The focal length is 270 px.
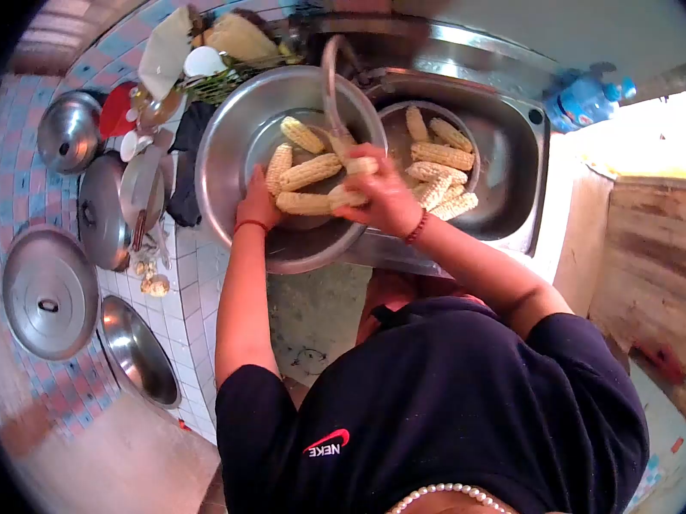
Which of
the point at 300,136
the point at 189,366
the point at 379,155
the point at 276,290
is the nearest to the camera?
the point at 379,155

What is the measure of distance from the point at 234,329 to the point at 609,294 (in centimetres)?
207.5

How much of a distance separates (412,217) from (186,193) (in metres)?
0.578

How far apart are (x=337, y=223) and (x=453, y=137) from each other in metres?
0.357

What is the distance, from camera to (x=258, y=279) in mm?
403

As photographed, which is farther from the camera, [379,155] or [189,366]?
[189,366]

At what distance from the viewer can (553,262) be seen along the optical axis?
459 mm

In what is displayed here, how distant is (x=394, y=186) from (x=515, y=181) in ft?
1.450

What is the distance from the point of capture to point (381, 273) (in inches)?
38.76

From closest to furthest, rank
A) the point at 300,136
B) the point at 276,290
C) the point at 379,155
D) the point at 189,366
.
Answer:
the point at 379,155 → the point at 300,136 → the point at 189,366 → the point at 276,290

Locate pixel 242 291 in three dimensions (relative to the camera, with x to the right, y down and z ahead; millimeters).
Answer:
(-152, 51, 378)

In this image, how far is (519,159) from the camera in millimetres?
534

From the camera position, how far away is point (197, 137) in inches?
20.83

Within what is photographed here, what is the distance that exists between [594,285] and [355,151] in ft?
6.009

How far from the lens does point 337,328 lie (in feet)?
4.761

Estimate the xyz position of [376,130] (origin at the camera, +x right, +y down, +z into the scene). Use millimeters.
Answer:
(51, -205, 390)

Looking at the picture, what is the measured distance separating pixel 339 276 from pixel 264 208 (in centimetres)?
98.5

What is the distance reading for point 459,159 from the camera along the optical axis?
53.6cm

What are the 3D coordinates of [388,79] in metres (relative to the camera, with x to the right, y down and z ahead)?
(0.086, -0.364, 0.447)

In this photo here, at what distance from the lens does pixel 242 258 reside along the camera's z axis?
1.347 ft

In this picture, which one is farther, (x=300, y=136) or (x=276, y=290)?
(x=276, y=290)

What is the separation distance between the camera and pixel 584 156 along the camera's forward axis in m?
0.915
